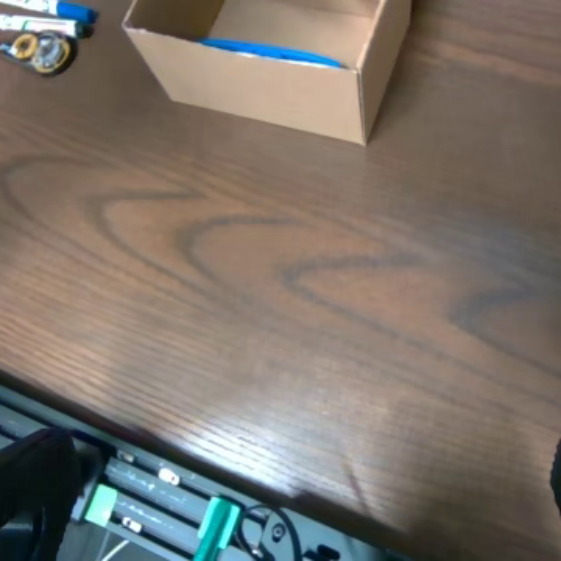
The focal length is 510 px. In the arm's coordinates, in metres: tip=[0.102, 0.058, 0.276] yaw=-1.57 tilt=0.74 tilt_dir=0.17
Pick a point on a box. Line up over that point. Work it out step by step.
Box: at (312, 98)
Spot straight below the gripper: (370, 442)
Gap right in the image ≈ -0.036 m
Gap up in the image ≈ 0.254 m
Image right, in the arm's axes = (cos(yaw), sin(yaw)) = (cos(-1.57), sin(-1.57)) = (0.001, -1.000)
Image up, in the arm's axes = (-sin(yaw), cos(yaw)) = (1.000, 0.001)
Move = gap right × image right + gap up × image up = -0.036 × (0.001, -1.000) + 0.254 × (1.000, 0.001) = (0.254, 0.036) m
Target = tip + move = (0.102, 0.058) + (0.254, 0.036) = (0.356, 0.094) m
Distance to move = √(0.254² + 0.036²) = 0.257 m
Lined up to begin with (within 0.02 m)? 0.257 ≥ 0.02, so no
